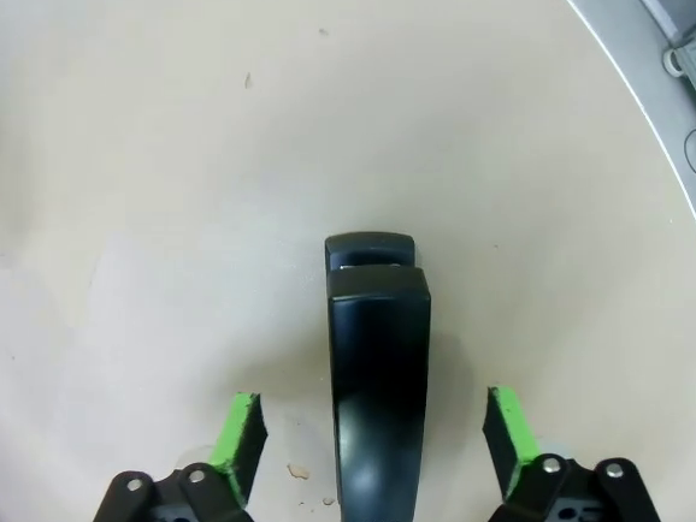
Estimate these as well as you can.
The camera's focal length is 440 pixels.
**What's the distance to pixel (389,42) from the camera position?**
It's about 149 millimeters away.

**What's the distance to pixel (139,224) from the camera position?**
It's about 159 millimeters away.

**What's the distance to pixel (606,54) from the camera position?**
It's about 149 millimeters away.

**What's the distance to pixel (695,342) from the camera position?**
It's about 173 millimeters away.

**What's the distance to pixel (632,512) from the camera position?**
It's about 67 millimeters away.

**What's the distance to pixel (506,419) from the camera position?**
It's about 113 millimeters away.

